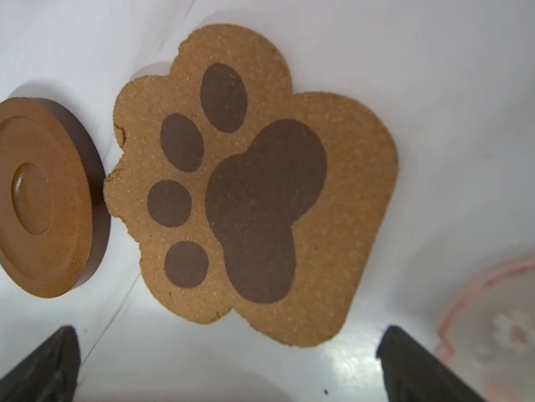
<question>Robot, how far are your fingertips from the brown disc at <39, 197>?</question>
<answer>13.7 cm.</answer>
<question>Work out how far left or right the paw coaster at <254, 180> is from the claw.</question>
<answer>About 1.3 cm to the right, I think.</answer>
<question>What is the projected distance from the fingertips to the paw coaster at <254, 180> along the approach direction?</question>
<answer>Close to 4.3 cm.</answer>
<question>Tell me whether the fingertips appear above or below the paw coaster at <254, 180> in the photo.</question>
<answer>In the photo, the fingertips are below the paw coaster at <254, 180>.</answer>
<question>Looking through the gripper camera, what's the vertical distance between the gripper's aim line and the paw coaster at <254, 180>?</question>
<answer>Target offset 3.1 cm up.</answer>
